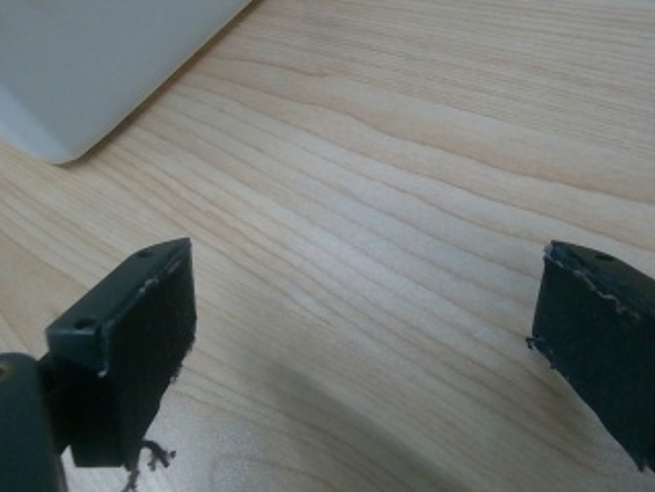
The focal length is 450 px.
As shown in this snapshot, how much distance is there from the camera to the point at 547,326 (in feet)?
0.299

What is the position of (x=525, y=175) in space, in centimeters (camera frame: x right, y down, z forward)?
(5.9, -2.1, 13.3)

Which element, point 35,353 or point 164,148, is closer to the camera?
point 35,353

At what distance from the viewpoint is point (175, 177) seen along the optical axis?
0.165 meters

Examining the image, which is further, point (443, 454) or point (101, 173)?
point (101, 173)

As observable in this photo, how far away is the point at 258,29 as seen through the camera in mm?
206

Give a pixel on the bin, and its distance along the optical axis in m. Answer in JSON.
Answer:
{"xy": [41, 62], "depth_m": 0.150}

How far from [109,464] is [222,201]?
0.322 ft

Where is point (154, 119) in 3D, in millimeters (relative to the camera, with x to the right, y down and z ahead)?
(-73, -53, 186)

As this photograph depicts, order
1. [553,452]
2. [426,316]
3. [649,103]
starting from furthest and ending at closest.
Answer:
[649,103]
[426,316]
[553,452]

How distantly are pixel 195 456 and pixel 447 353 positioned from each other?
0.222 feet

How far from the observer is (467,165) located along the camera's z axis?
0.139 meters

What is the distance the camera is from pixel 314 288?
0.128 metres

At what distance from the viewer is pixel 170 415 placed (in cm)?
11.7

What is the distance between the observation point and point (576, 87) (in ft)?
0.480

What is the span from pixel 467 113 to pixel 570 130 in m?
0.032

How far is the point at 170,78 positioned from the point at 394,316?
154 millimetres

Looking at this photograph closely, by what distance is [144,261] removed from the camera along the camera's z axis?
0.273 feet
